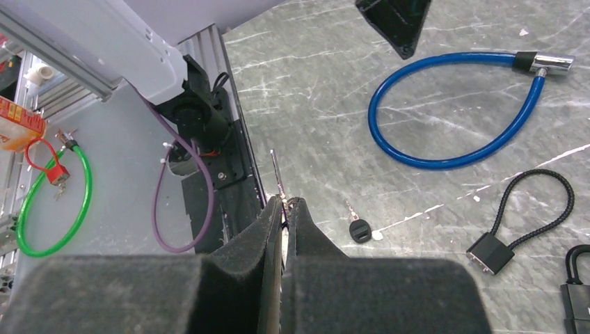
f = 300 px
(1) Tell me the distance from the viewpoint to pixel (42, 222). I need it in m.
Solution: 0.589 m
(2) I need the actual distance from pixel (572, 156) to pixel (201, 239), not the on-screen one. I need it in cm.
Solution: 49.1 cm
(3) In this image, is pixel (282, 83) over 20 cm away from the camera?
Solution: yes
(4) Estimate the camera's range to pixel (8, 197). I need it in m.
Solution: 0.664 m
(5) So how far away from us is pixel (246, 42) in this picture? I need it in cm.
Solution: 60.9 cm
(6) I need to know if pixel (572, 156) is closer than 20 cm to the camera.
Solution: no
